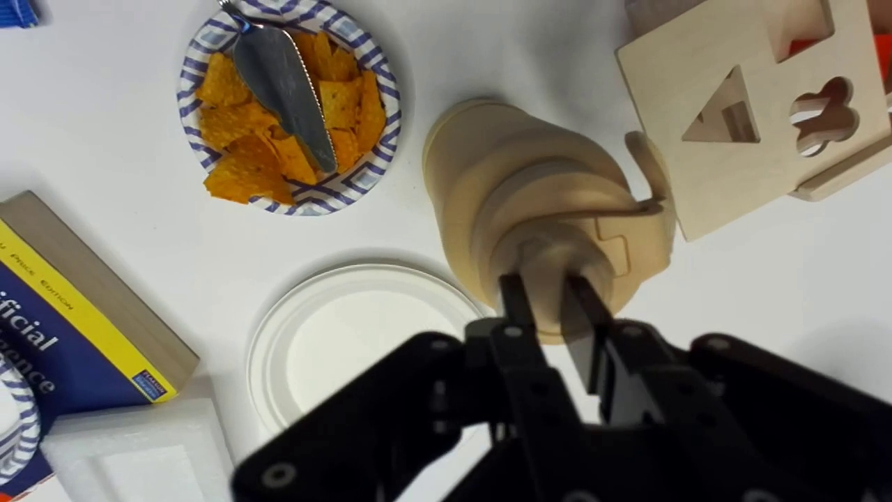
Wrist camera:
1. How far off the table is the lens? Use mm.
414
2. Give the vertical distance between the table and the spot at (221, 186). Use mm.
51
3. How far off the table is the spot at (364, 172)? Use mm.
32
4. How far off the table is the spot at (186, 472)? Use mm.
58
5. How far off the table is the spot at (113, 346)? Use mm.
44
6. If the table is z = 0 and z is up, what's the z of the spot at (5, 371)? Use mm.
80
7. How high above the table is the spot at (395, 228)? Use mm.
0
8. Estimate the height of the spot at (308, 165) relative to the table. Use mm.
20
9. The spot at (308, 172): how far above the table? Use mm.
19
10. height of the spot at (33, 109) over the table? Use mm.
0
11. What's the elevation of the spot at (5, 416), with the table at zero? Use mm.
47
